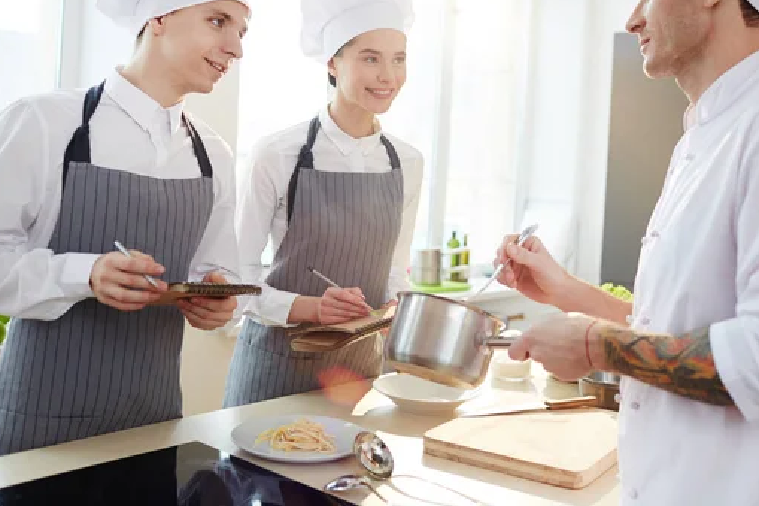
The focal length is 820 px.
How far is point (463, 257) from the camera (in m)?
4.695
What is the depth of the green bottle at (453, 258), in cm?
472.3
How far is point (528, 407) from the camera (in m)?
1.893
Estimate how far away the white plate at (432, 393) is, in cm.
198.7
